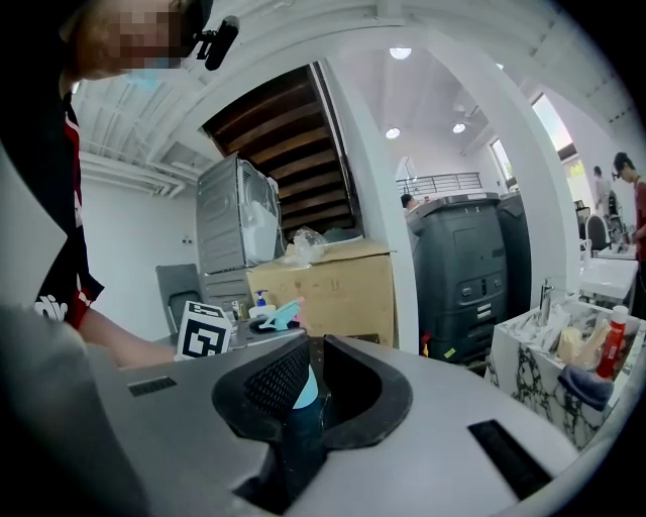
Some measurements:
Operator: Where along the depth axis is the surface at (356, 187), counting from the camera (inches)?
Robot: 84.2
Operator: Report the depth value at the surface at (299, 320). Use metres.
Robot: 0.269
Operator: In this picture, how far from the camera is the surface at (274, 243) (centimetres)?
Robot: 113.7
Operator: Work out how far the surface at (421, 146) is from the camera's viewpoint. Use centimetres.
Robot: 451.3
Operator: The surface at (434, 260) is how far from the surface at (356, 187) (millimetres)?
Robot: 1801
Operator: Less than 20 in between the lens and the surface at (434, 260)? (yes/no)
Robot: No
